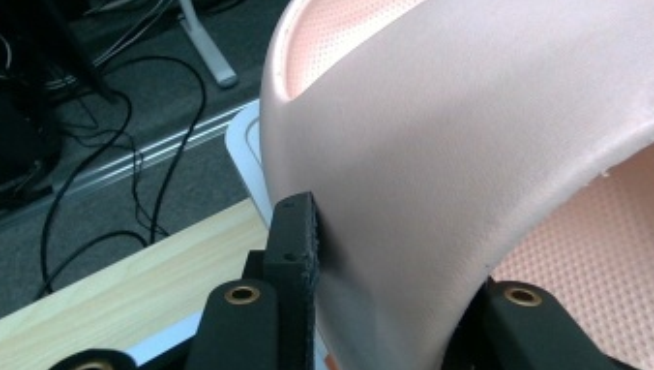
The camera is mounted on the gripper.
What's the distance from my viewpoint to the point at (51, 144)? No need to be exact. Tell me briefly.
Roughly 130 cm from the viewpoint.
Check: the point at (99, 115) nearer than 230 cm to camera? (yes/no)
yes
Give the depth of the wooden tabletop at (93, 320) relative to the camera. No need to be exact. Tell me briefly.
The camera is 35 cm from the wooden tabletop at (93, 320).
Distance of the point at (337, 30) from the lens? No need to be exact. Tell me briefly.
18 cm from the camera.
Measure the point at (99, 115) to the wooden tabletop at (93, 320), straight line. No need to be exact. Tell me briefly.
About 131 cm.
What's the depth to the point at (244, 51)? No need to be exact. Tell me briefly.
I'd say 159 cm.
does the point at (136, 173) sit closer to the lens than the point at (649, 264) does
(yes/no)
no
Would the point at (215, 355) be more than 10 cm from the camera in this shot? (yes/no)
no
